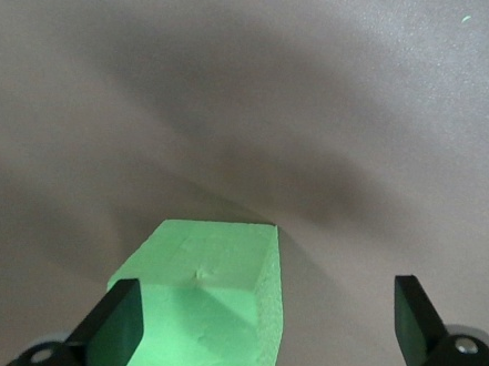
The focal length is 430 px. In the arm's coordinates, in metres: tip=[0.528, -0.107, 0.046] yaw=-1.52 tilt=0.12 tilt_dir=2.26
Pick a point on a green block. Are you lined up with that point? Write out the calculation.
Green block: pixel (207, 274)
Where the gripper would land: (273, 265)
Gap right in the image ≈ -0.025 m
Gap up in the image ≈ 0.001 m
Image right, in the arm's axes = (cos(yaw), sin(yaw)) = (cos(-1.52), sin(-1.52)) = (0.051, -0.999)
Image up, in the arm's axes = (-sin(yaw), cos(yaw)) = (0.999, 0.051)
Move = gap right × image right + gap up × image up = -0.025 × (0.051, -0.999) + 0.001 × (0.999, 0.051) = (0.000, 0.025) m
Target = tip + move = (0.528, -0.107) + (0.000, 0.025) = (0.528, -0.082) m
Length of the move = √(0.000² + 0.025²) = 0.025 m
Lined up (within 0.02 m)? 0.025 ≥ 0.02, so no
